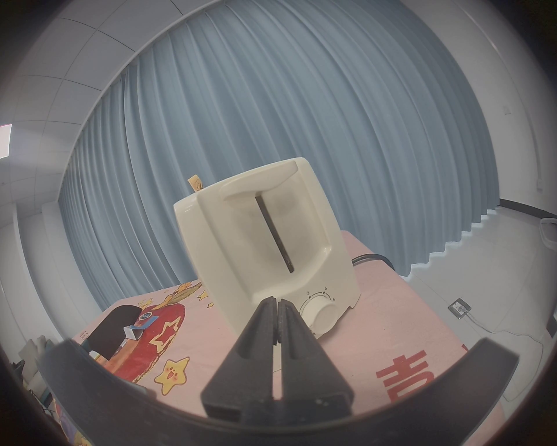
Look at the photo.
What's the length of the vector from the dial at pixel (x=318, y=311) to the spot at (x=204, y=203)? 10.9 cm
